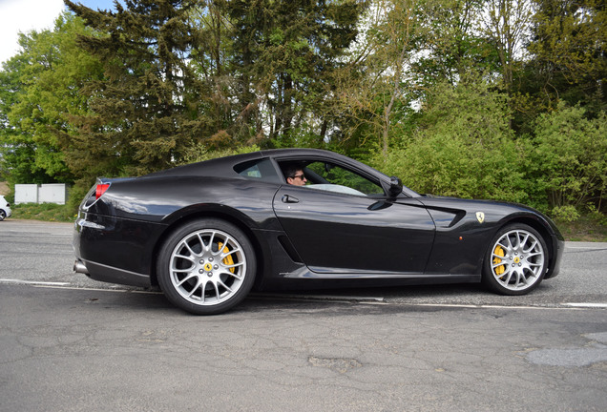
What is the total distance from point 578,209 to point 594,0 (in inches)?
473

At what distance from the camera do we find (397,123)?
82.9 ft

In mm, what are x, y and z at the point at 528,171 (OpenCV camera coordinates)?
(8015, -1242, 16922)

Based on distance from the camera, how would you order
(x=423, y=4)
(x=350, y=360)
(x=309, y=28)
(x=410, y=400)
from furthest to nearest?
(x=309, y=28) → (x=423, y=4) → (x=350, y=360) → (x=410, y=400)

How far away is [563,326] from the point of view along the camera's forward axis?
3471 millimetres

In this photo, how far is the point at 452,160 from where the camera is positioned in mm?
15008

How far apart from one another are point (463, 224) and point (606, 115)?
59.3 ft

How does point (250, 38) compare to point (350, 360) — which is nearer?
point (350, 360)

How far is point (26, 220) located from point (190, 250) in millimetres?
28016

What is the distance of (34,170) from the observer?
39344mm

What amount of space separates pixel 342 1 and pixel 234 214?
88.1 feet

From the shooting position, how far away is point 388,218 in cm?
414

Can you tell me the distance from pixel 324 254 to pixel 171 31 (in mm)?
24963

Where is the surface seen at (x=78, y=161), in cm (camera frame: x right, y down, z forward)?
(-1304, -257, 2753)

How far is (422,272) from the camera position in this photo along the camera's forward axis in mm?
4234

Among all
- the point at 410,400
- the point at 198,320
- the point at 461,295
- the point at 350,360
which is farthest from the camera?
the point at 461,295

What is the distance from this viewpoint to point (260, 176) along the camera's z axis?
4.09m

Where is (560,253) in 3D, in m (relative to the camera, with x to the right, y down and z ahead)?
(2.58, 0.47, 4.76)

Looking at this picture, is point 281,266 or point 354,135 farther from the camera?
point 354,135

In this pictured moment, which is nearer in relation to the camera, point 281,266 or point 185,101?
point 281,266

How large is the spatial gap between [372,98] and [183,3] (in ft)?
41.6

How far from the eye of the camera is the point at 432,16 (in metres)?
22.2

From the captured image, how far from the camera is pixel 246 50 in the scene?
93.0 feet
